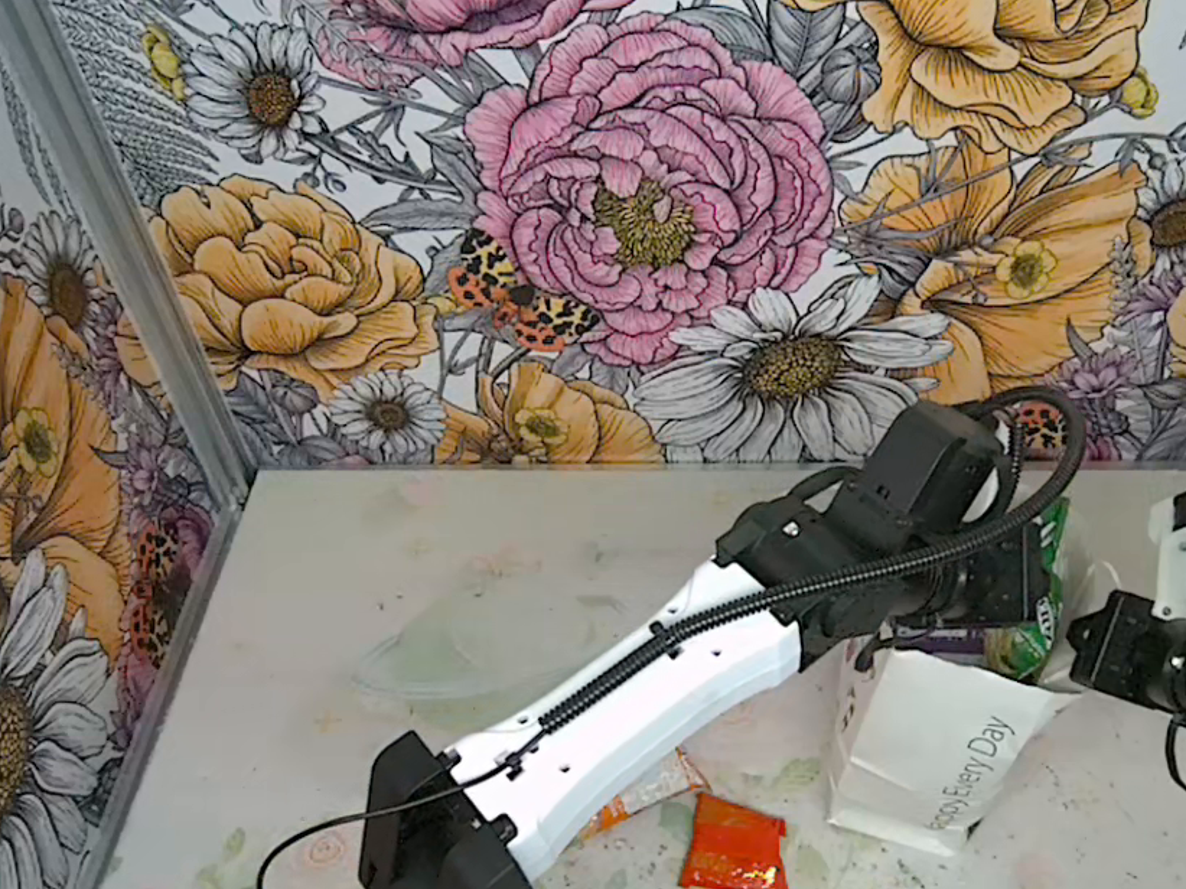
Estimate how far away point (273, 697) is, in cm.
103.9
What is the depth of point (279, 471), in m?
1.262
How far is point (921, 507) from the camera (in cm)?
60.3
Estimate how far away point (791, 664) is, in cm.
56.9
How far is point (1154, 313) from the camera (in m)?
1.122
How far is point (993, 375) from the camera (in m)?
1.183
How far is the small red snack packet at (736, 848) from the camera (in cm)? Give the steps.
Endpoints: (682, 839), (789, 856)
Physical size ≈ 9.2 cm
Apparent size = √((789 - 682)² + (856 - 839)²) = 108 px
Focal length ≈ 1100 px
Distance from the camera = focal length · physical size / apparent size = 1100 · 9.2 / 108 = 93.7 cm
